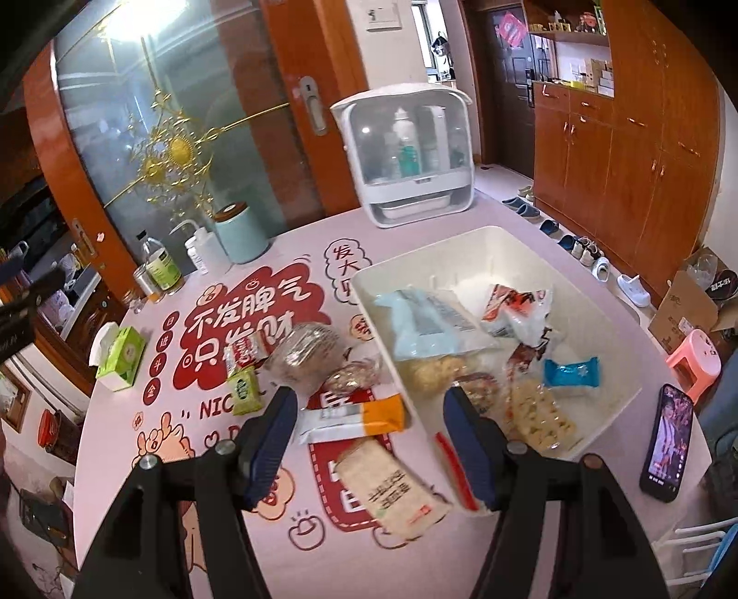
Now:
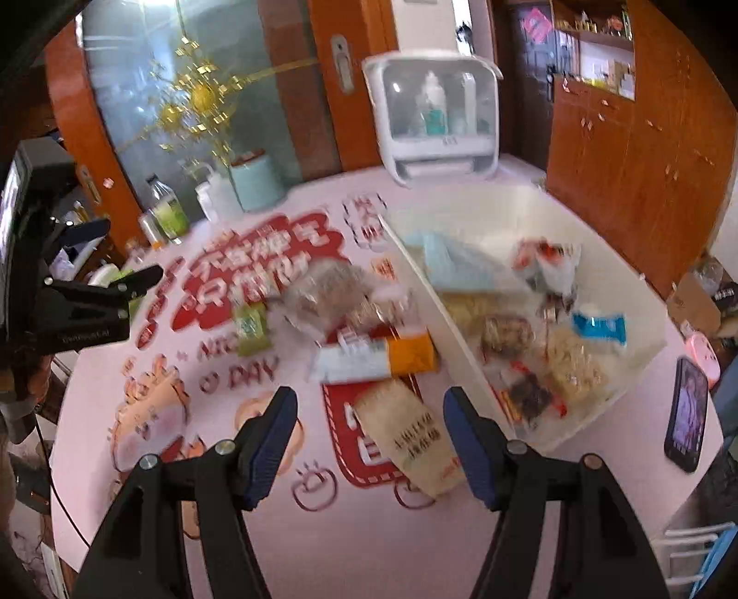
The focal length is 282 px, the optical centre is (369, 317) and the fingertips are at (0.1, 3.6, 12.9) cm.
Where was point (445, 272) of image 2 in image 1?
[410, 337]
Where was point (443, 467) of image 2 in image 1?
[412, 515]
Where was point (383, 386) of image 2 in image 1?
[360, 445]
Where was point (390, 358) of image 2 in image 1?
[365, 421]
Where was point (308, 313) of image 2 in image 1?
[291, 380]
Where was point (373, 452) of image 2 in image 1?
[353, 502]
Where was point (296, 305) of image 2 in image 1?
[281, 370]
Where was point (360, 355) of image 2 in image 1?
[339, 417]
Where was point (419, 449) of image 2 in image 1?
[392, 500]
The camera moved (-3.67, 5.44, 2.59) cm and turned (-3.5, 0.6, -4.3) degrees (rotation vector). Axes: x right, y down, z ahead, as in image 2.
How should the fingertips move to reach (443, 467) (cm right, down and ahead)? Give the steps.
Same point in image 1: (412, 515)
Lens distortion: too large to triangulate
Depth by eye ≈ 20.8 cm
Right of the camera ≈ 6.3 cm
Down from the camera ≈ 12.7 cm
Offset = (right, down, depth) − fingertips = (6.3, 12.7, 20.8) − (0.1, 3.6, 12.9) = (6.2, 9.1, 7.9) cm
Between the fingers? no
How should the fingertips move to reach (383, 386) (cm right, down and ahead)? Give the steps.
Same point in image 1: (360, 445)
Lens distortion: too large to triangulate
Depth by eye ≈ 27.2 cm
Right of the camera ≈ 1.3 cm
Down from the camera ≈ 6.9 cm
Offset = (right, down, depth) − fingertips = (1.3, 6.9, 27.2) − (0.1, 3.6, 12.9) = (1.2, 3.3, 14.3) cm
Between the fingers? no
